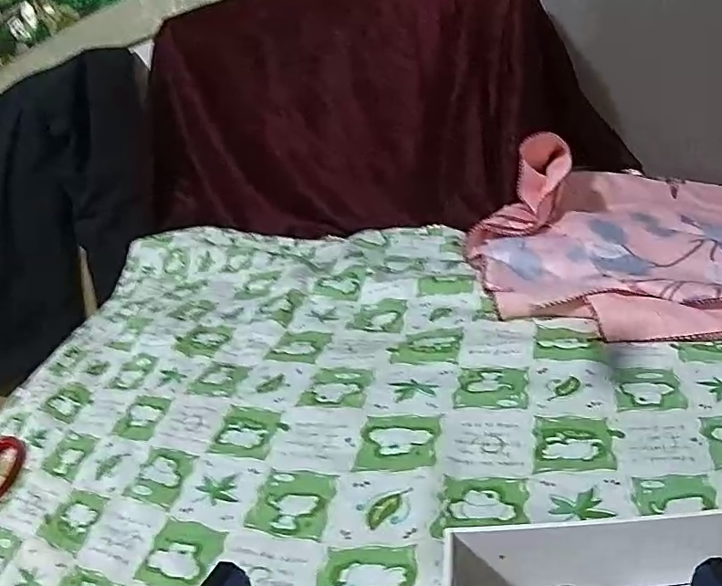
**how far away is the surface at (515, 350) from the camera in this shot
1) 35 centimeters
2) 16 centimeters**
1

**What distance is the surface at (531, 406) from the camera at?
1) 128 centimeters
2) 79 centimeters
3) 48 centimeters
4) 30 centimeters**
4

**What depth would a depth sensor at the camera report for the surface at (572, 252)?
1) 141 centimeters
2) 44 centimeters
3) 79 centimeters**
2

**Tell me how far it is between the surface at (319, 143) and the surface at (515, 350).
1) 16 centimeters
2) 34 centimeters**
2

**What is the distance between the camera and the surface at (504, 282)?
1) 83 centimeters
2) 41 centimeters**
2

**How far is the surface at (572, 252) from the surface at (531, 406)?
1) 12 centimeters
2) 19 centimeters**
2

**Which is the closer of the two, the surface at (263, 473) or the surface at (339, 218)?
1) the surface at (263, 473)
2) the surface at (339, 218)**
1

**What's the distance from my viewpoint to the surface at (319, 143)?
1) 28 centimeters
2) 58 centimeters**
2

